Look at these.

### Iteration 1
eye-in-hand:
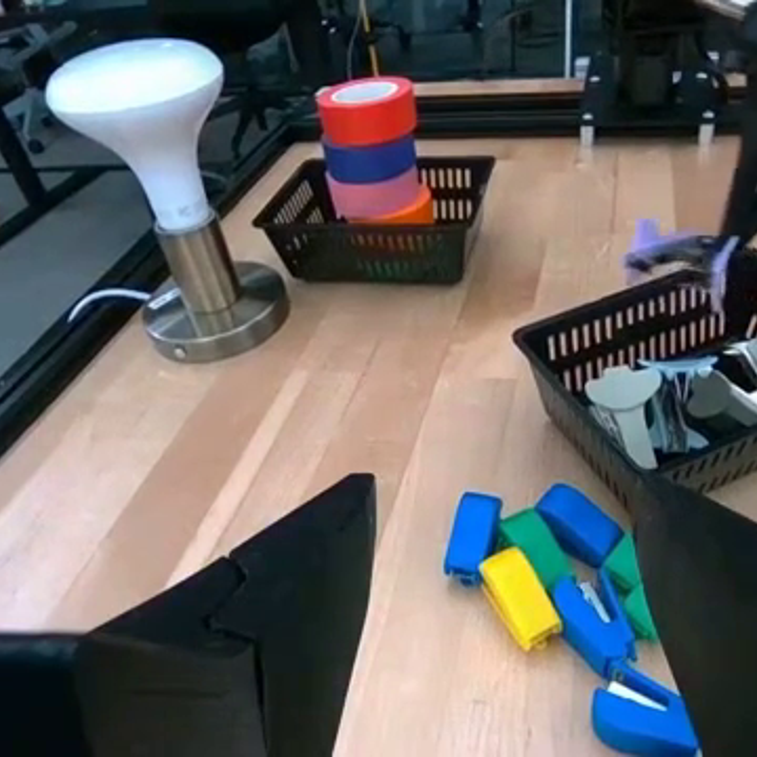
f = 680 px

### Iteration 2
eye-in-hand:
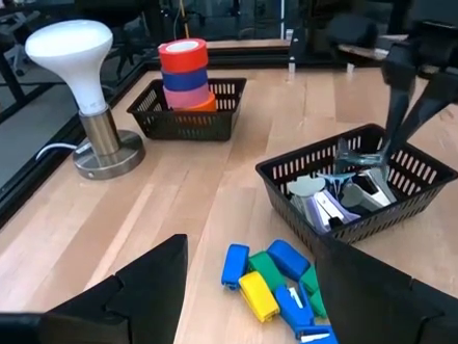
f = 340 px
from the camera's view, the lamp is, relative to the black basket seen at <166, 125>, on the left.
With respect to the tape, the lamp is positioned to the left in the frame.
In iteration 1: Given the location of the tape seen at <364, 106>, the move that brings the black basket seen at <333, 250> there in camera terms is 29 mm to the right, 80 mm up and 58 mm back.
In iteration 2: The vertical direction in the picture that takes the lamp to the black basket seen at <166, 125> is down.
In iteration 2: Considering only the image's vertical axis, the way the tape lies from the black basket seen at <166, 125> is up.
